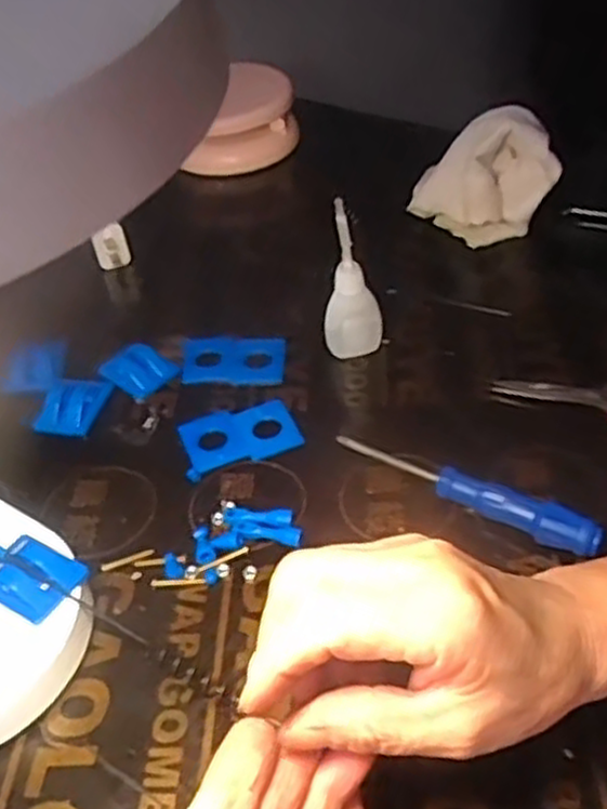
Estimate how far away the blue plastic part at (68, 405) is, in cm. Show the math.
Opposite edges: (33, 430), (113, 384)
Real span ≈ 5.6 cm
Apparent span = √((113 - 33)² + (430 - 384)²) = 92 px
Focal length ≈ 810 px
Depth = focal length × real span / apparent span = 810 × 5.6 / 92 = 49.3 cm
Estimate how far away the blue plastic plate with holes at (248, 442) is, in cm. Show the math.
Opposite edges: (186, 454), (294, 420)
Real span ≈ 6.7 cm
Apparent span = √((294 - 186)² + (454 - 420)²) = 113 px
Depth = focal length × real span / apparent span = 810 × 6.7 / 113 = 48.0 cm
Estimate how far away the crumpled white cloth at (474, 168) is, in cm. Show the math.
Opposite edges: (529, 110), (453, 236)
Real span ≈ 10.9 cm
Apparent span = √((529 - 453)² + (236 - 110)²) = 147 px
Depth = focal length × real span / apparent span = 810 × 10.9 / 147 = 60.1 cm
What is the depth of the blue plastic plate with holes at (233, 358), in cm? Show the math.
Opposite edges: (182, 360), (285, 361)
Real span ≈ 6.7 cm
Apparent span = √((285 - 182)² + (361 - 360)²) = 103 px
Depth = focal length × real span / apparent span = 810 × 6.7 / 103 = 52.7 cm
